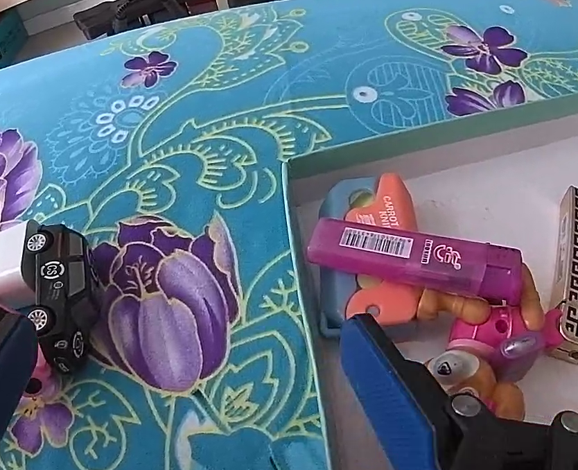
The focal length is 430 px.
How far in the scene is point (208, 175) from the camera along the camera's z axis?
225 millimetres

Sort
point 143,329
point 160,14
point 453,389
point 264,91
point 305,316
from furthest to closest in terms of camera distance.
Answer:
point 160,14, point 264,91, point 143,329, point 305,316, point 453,389

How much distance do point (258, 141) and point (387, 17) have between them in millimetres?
156

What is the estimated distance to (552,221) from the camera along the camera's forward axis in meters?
0.182

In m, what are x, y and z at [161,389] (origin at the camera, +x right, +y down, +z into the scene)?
(-0.050, 0.065, 0.162)

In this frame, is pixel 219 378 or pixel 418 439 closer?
pixel 418 439

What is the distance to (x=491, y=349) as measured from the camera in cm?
13.0

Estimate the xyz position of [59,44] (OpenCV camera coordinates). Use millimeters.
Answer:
(-805, -695, 1259)

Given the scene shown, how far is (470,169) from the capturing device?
8.10 inches

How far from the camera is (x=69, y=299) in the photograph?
161mm

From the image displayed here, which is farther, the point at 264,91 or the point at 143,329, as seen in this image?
the point at 264,91

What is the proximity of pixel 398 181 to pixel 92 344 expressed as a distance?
0.155m

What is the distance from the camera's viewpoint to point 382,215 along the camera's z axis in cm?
17.2

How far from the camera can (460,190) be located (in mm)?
199

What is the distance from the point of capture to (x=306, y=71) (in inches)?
10.26

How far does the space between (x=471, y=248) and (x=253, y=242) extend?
10.2 centimetres

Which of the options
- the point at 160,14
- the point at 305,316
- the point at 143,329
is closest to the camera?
the point at 305,316

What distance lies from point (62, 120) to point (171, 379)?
21.2cm

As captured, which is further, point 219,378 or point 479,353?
point 219,378

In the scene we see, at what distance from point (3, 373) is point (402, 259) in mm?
126

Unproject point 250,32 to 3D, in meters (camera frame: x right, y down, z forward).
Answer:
(-0.024, -0.151, 0.294)

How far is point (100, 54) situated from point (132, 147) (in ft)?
0.442

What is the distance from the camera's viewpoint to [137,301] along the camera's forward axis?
188mm
